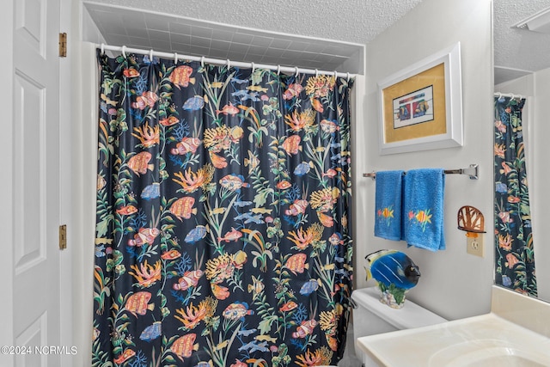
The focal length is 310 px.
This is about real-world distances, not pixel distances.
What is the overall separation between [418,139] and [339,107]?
0.66 metres

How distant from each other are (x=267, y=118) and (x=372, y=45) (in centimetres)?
86

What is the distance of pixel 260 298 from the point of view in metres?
1.93

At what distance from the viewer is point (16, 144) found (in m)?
1.01

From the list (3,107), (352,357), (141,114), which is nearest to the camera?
(3,107)

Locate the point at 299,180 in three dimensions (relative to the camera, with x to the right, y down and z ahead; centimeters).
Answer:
(16, -2, 203)

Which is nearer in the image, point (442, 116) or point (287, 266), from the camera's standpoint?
point (442, 116)

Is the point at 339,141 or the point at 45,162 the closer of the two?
the point at 45,162

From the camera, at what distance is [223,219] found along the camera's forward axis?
187cm

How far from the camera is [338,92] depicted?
212 centimetres

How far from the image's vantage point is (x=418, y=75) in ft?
5.30

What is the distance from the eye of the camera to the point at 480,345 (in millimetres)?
1016

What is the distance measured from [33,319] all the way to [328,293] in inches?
61.8

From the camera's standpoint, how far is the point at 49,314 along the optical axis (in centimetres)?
126

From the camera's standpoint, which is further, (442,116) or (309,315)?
(309,315)

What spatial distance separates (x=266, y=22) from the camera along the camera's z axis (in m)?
1.82

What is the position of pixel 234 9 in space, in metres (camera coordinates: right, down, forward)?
(-0.22, -0.96, 1.69)

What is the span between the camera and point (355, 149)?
214 cm

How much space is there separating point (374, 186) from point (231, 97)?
1.10 m

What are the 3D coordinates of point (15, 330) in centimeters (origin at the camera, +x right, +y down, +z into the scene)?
(-81, 46, 96)

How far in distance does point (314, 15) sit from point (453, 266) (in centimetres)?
151

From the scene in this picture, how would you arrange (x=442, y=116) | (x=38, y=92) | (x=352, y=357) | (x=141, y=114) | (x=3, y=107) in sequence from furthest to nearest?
(x=352, y=357), (x=141, y=114), (x=442, y=116), (x=38, y=92), (x=3, y=107)

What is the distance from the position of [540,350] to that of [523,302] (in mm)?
184
